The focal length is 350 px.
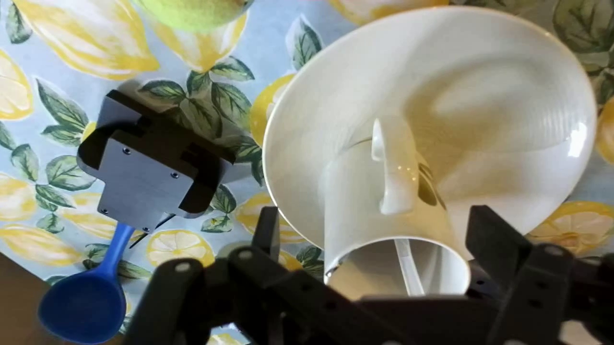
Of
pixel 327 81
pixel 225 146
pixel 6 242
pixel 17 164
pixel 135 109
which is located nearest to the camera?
pixel 327 81

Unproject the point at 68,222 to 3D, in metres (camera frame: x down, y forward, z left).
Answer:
(0.049, 0.366, 0.251)

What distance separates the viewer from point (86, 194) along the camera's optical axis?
33.8cm

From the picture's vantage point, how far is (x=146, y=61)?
0.800ft

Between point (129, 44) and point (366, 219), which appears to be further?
point (129, 44)

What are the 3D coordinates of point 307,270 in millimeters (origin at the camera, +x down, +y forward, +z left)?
(103, 382, 3)

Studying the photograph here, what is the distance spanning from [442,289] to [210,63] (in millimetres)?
212

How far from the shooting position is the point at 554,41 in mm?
187

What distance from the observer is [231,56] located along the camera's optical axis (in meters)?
0.237

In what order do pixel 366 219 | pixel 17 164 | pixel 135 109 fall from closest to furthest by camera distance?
pixel 366 219 → pixel 135 109 → pixel 17 164

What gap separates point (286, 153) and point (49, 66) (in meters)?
0.182

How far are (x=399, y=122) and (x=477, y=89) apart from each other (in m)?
0.060

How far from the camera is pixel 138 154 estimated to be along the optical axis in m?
0.237

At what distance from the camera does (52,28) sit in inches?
9.31

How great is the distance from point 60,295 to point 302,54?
15.23 inches

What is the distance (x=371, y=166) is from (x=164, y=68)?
0.520 ft

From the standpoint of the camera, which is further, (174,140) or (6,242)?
(6,242)

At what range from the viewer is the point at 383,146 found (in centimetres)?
20.2

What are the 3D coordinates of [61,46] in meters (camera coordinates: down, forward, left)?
(-0.089, 0.244, 0.172)

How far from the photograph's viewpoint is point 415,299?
0.314ft

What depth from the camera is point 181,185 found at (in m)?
0.253

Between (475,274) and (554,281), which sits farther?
(475,274)

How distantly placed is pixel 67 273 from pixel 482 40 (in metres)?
0.494
